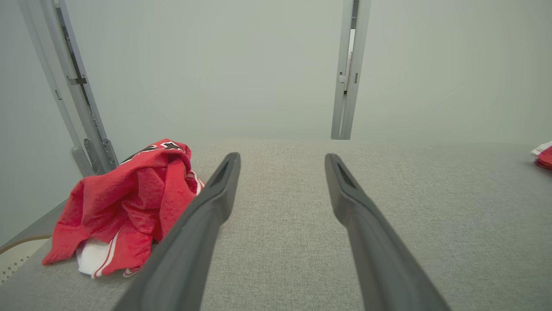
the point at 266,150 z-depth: 0.481m
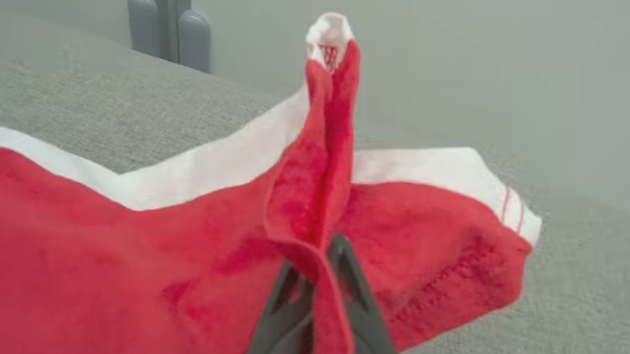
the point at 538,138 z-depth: 0.559m
